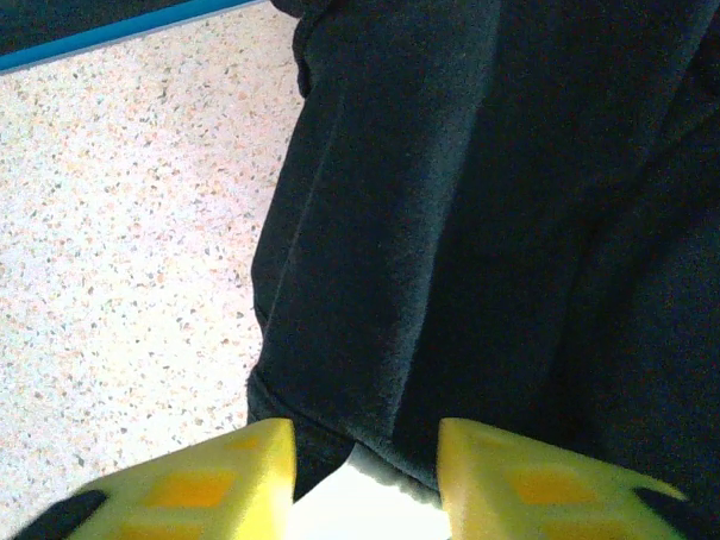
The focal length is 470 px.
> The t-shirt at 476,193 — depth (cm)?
~14.4cm
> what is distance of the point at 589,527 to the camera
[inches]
~2.3in
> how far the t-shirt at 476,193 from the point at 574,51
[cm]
~5.3cm
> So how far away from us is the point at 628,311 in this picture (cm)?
~13.8cm
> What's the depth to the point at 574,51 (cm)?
~14.2cm
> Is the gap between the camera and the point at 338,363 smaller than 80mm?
No
